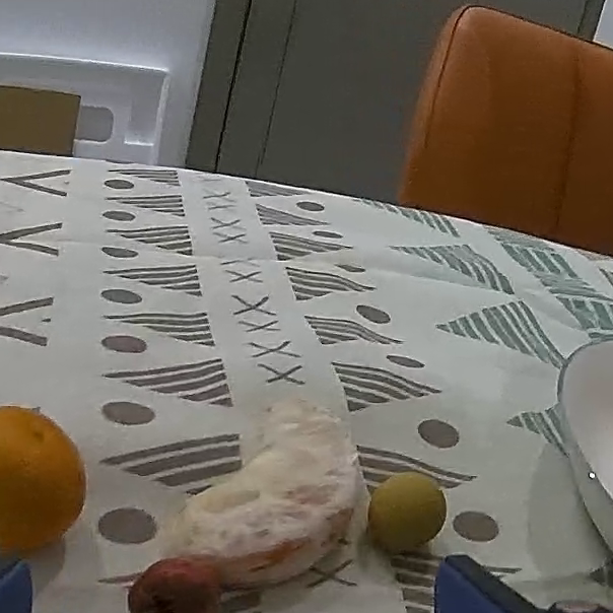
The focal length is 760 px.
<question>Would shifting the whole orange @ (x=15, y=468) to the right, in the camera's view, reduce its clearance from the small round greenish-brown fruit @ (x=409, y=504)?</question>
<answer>Yes</answer>
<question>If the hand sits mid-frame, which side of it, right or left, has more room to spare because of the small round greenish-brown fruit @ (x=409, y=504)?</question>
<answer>Left</answer>
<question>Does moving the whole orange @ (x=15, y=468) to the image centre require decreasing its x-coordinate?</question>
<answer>No</answer>
